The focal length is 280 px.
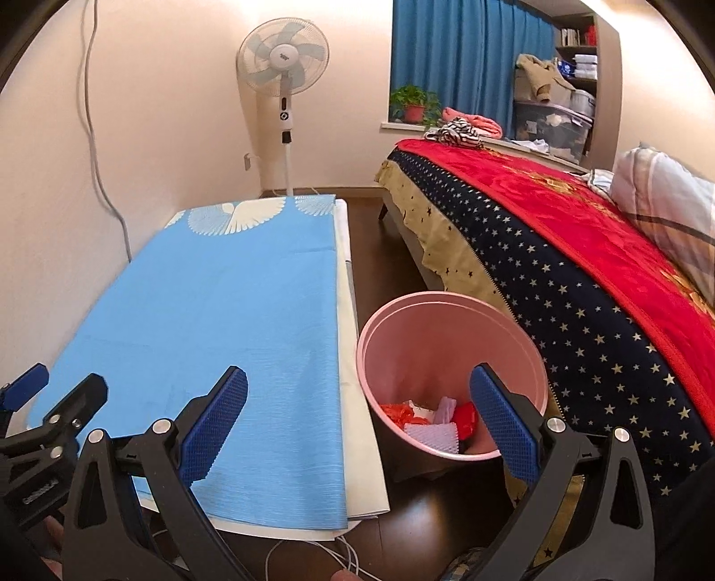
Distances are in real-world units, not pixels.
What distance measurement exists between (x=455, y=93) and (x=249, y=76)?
172.3 centimetres

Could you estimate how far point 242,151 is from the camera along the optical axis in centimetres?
117.9

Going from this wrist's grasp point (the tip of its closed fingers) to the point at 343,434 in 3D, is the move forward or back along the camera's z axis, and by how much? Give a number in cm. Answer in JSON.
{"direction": "forward", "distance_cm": 8.7}

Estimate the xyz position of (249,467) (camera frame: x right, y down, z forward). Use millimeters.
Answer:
(-92, 148, 188)

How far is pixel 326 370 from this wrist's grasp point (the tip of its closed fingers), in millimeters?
143

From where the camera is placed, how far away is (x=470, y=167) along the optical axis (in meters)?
0.598

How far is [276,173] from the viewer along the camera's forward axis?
1.546 m

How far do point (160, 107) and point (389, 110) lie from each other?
1497 mm

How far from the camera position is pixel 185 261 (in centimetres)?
45.4

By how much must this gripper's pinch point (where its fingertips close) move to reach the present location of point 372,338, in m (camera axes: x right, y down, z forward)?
(0.019, 0.021, 0.218)

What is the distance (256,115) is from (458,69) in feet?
5.624

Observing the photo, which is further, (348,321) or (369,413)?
(348,321)

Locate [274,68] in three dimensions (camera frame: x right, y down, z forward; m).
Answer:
(-0.382, -1.046, 0.910)

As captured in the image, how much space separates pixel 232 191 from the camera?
109.7cm

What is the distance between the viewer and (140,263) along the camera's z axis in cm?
44.1

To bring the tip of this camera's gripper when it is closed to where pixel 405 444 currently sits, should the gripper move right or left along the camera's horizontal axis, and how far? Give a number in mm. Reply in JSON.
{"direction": "right", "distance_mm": 45}

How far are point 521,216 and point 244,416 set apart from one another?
45.0 cm

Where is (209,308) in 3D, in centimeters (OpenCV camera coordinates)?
(-21.1, 2.0, 35.3)

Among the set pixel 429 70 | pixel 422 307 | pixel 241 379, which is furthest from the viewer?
pixel 429 70

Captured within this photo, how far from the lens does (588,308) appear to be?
22.5cm

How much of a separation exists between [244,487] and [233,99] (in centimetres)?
138.3

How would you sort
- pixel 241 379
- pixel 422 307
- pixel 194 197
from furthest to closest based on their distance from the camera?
pixel 194 197
pixel 422 307
pixel 241 379

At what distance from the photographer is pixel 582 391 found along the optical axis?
21.8 cm

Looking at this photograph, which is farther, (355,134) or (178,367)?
(355,134)

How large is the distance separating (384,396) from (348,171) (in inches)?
58.28

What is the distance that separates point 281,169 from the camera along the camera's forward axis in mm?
1533
